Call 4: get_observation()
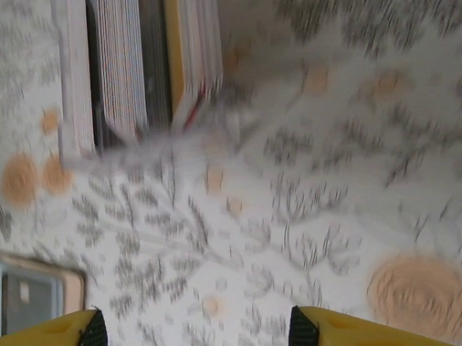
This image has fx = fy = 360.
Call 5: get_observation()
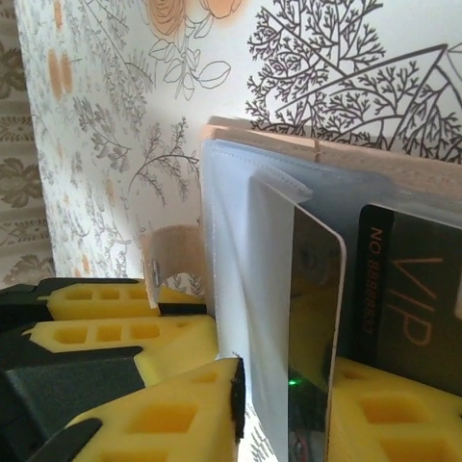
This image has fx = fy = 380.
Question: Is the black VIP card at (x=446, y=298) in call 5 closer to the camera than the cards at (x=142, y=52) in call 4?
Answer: yes

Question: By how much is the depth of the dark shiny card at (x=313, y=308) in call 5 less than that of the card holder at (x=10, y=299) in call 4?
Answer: 6.4in

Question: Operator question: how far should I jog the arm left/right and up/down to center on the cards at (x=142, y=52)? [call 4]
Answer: left: 0.8in, up: 2.4in

